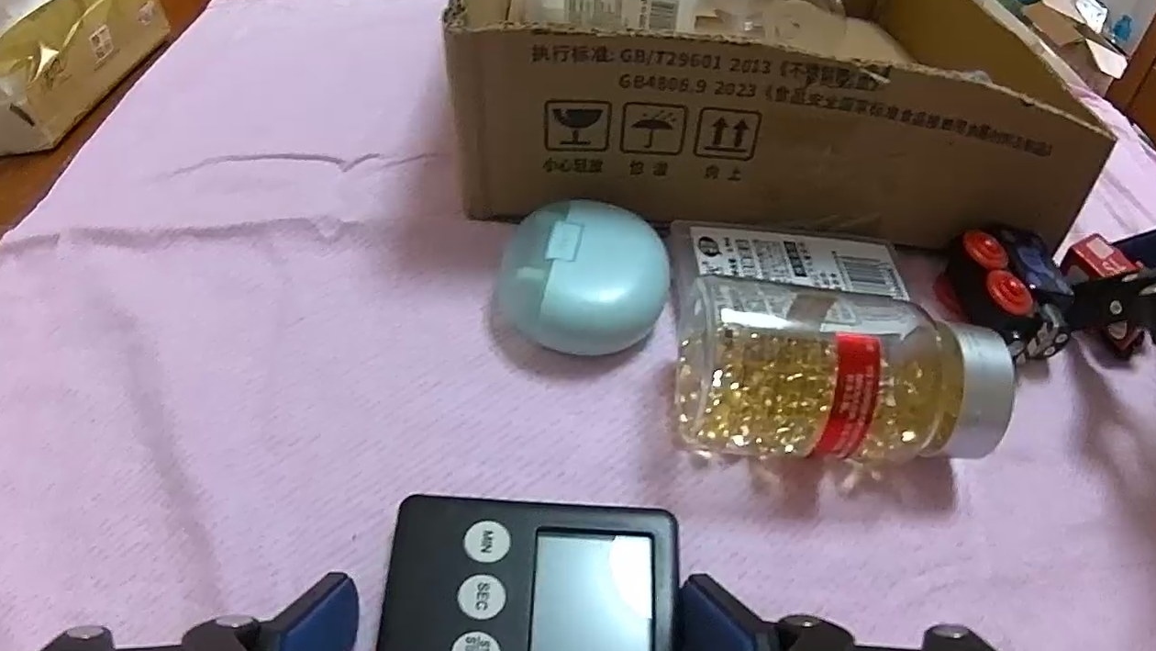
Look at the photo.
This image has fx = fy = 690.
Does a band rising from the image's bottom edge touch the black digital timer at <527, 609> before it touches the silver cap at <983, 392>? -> yes
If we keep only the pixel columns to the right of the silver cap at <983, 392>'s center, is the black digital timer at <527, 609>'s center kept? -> no
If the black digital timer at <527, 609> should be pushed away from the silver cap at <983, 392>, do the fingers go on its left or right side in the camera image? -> right
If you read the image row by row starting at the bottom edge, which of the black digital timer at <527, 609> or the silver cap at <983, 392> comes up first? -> the black digital timer
